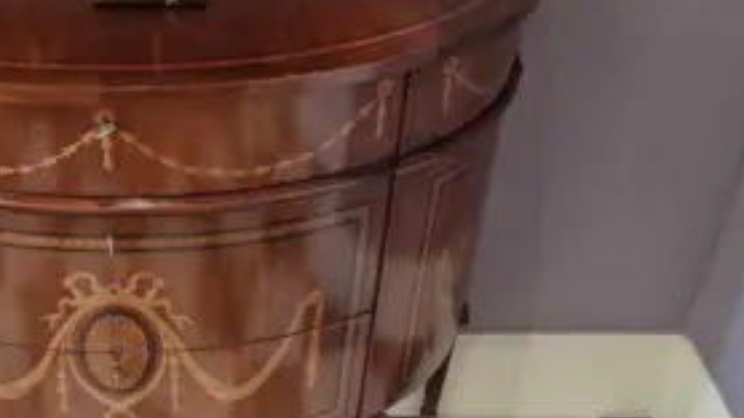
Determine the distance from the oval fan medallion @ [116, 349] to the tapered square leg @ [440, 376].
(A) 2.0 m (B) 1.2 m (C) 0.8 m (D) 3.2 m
C
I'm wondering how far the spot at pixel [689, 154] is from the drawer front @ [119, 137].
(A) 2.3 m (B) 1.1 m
B
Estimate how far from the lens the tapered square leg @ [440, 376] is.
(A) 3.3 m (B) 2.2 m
A
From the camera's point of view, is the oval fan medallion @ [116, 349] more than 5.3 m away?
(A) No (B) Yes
A
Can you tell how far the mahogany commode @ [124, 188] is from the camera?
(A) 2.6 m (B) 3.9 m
A
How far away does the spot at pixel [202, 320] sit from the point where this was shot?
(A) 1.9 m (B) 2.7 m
B
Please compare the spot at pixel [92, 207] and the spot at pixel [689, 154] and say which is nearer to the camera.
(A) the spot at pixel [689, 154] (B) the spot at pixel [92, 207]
B
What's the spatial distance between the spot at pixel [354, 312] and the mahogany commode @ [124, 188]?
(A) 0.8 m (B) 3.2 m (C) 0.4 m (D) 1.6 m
C
